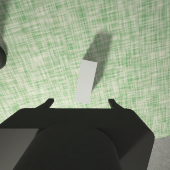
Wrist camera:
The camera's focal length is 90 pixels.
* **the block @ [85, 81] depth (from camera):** 10.9 inches
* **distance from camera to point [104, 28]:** 11.5 inches
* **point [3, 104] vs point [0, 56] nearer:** point [0, 56]
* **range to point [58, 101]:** 14.2 inches
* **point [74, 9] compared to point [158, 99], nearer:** point [74, 9]
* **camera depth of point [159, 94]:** 13.7 inches
